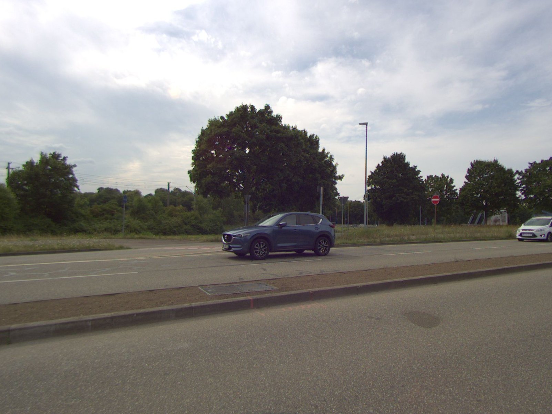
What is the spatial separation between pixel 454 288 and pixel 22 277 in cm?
977

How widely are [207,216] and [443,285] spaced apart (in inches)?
2958

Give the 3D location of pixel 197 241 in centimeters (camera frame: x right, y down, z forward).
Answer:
(-535, 224, 2312)

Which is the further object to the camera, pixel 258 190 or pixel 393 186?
pixel 393 186

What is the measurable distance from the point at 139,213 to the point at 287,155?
4665 centimetres

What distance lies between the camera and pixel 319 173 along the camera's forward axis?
39.4 m

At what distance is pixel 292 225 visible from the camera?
1256cm

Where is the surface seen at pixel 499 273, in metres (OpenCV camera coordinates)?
(5.56, 1.59, 8.42)

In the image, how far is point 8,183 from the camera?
46.6 metres

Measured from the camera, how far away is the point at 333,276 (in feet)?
23.7

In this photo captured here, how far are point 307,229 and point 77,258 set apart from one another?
8454 mm

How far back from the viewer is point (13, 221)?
4291 centimetres

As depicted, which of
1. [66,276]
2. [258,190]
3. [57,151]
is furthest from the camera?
[57,151]

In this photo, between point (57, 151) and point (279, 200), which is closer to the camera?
point (279, 200)

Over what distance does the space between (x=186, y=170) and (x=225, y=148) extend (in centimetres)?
574

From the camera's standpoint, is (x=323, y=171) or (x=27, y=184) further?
(x=27, y=184)

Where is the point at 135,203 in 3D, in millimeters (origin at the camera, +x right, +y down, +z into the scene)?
(-26823, -757, 65098)

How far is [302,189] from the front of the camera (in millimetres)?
47720

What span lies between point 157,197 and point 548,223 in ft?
215

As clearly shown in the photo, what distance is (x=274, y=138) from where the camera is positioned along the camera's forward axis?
2916cm

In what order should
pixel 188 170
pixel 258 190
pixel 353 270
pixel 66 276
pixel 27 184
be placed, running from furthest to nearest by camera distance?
1. pixel 27 184
2. pixel 258 190
3. pixel 188 170
4. pixel 66 276
5. pixel 353 270

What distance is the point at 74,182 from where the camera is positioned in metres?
52.8

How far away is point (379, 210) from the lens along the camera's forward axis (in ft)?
225
